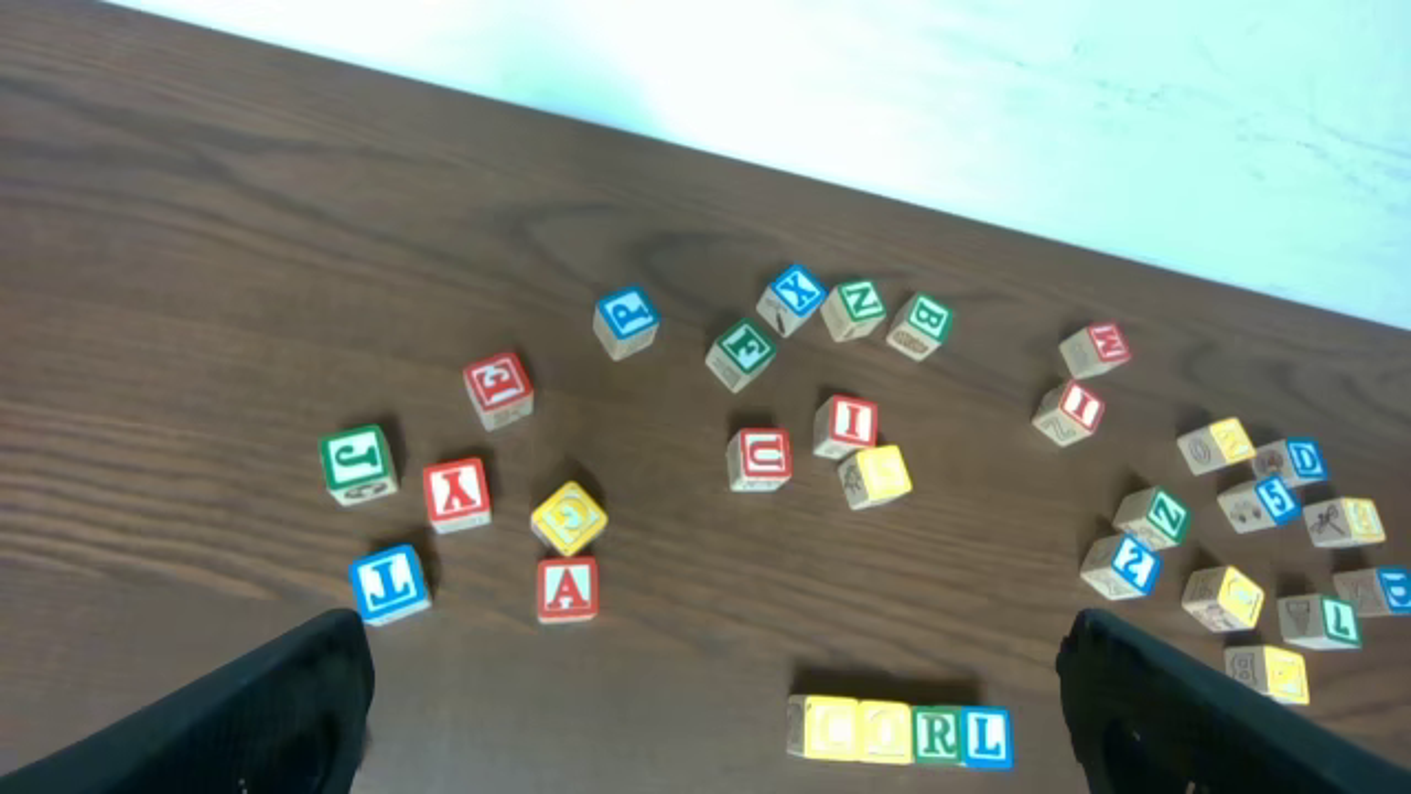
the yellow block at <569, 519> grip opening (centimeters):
3
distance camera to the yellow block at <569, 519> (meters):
0.38
